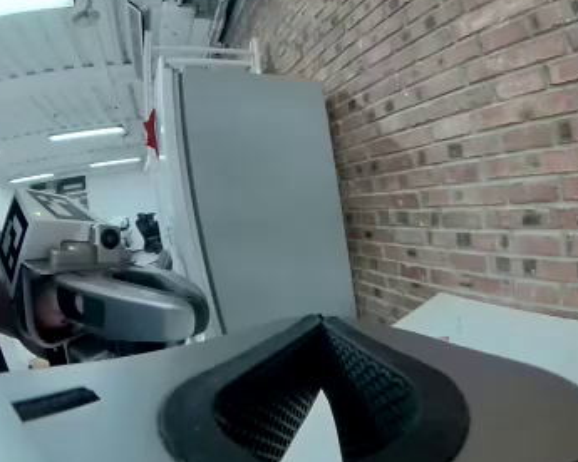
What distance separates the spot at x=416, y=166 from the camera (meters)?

0.644 meters.

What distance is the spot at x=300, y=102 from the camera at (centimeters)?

78.7 centimeters.

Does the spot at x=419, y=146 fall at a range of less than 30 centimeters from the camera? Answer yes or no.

No.

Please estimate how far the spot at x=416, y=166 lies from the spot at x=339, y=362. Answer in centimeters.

68.4 centimeters.

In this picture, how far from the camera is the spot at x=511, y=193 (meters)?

0.431 meters.

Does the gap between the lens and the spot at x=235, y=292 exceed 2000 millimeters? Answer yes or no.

No.

